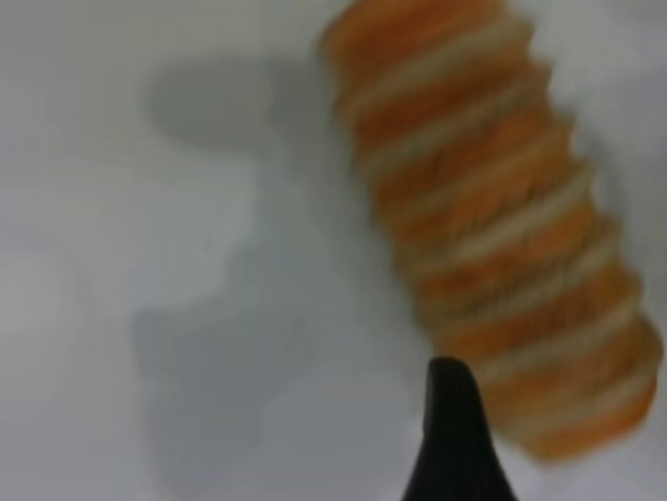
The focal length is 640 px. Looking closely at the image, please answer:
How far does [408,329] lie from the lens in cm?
22.2

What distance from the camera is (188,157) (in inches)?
8.39

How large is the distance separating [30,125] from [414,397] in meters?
0.16

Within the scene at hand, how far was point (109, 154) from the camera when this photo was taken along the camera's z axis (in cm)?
21.2

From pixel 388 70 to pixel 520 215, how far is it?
0.05 m

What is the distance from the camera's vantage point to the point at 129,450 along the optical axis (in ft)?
0.73

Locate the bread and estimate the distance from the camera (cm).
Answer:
[491,220], 17.5 cm

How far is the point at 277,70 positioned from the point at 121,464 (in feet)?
0.47

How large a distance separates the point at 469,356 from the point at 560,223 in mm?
45

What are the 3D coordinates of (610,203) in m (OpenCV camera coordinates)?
(0.095, -0.016, 0.221)

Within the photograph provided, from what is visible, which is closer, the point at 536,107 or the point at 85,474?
the point at 536,107

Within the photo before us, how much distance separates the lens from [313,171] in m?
0.21

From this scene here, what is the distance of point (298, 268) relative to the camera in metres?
0.22

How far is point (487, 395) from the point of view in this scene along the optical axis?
0.19 meters

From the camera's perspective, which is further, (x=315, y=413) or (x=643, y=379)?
(x=315, y=413)

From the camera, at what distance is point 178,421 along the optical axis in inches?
8.73

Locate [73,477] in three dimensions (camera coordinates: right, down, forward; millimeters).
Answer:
(-89, 78, 222)
